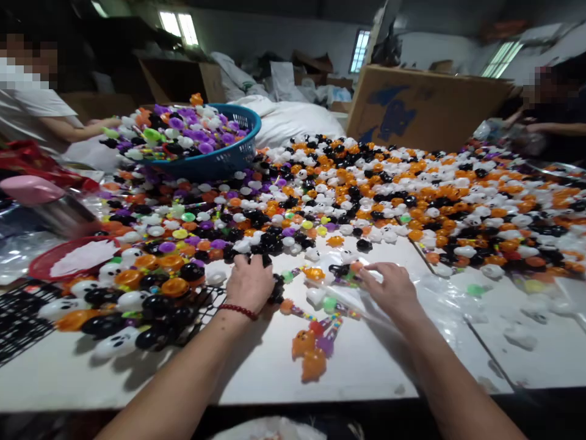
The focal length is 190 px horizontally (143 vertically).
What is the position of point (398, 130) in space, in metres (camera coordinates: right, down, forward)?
(0.557, -0.631, 0.995)

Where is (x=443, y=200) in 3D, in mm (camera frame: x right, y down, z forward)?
(490, -82, 599)

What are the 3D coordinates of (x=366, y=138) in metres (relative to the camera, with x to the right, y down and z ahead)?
(0.411, -0.608, 1.064)

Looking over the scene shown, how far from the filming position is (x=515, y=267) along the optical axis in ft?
1.48

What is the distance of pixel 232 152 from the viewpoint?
528mm

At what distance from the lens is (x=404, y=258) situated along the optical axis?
0.50 m

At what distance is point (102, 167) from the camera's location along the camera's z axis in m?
0.73

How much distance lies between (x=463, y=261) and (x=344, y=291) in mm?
342

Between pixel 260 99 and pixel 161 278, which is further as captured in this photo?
pixel 260 99

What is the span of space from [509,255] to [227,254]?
0.73 meters

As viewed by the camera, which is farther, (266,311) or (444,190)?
(444,190)

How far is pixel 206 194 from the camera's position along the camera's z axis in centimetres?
56.7

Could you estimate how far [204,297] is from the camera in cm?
41.2

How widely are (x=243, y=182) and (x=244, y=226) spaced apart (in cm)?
20.4

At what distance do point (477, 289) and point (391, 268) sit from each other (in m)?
0.28

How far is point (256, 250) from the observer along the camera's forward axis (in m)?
0.49

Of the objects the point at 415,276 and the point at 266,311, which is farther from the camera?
the point at 415,276

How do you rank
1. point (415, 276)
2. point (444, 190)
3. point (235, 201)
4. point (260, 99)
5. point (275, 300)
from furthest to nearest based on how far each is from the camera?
point (260, 99) → point (444, 190) → point (235, 201) → point (415, 276) → point (275, 300)

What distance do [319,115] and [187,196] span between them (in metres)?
0.79

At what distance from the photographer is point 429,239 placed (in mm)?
534

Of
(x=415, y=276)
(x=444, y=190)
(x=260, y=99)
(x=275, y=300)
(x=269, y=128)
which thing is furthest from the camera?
(x=260, y=99)

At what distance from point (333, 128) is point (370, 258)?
30.10 inches

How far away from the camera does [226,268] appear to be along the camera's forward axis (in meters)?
0.46
